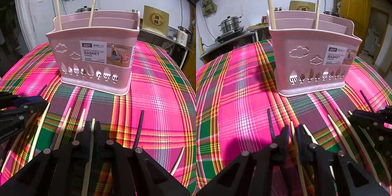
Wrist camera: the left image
Let me know the depth of the pink divided chopstick basket seen at (96, 60). Measure in millimetres. A rough figure will do. Number only.
127
I want to know how far the point at (43, 104) is from the camera. Measure in millimetres. A rough figure will do. Number only.
139
How far does the camera sit from the point at (34, 79)? Measure in millimetres. A rough figure will do. Number only.
207
What's the distance from my viewpoint to the point at (127, 67)? Measure in millimetres. A rough figure will do. Number only.
121
For this image, determine the depth of the point at (21, 106). Measure in millimetres. A rough figure will do. Number only.
100
depth from camera for the point at (110, 110)
Measure in millimetres. A rough figure will do. Number only.
142
I'd like to know the distance between the pink divided chopstick basket seen at (96, 60) and the point at (36, 103). Measure in millimetres. A rough figure will do. Number only.
116
Depth to the point at (36, 103), please. Measure in millimetres. A rough figure will do. Number only.
126
